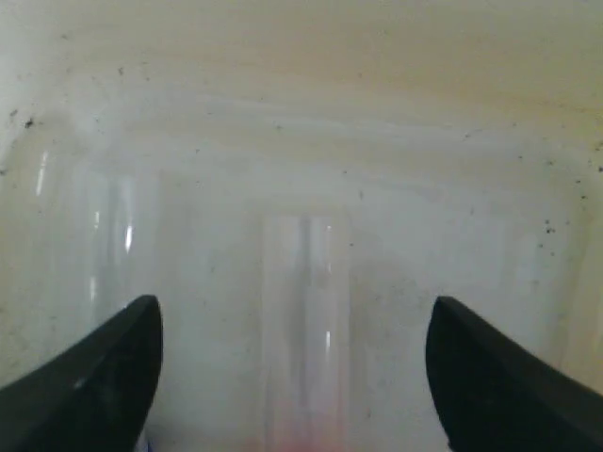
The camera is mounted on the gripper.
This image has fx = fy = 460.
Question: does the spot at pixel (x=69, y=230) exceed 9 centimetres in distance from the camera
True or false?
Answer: True

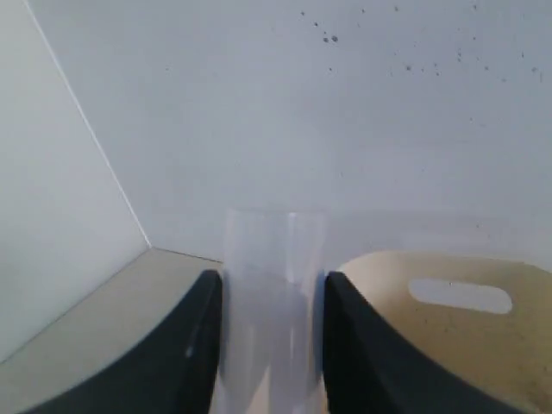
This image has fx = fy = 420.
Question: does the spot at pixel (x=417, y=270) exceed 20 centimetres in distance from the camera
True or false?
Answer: True

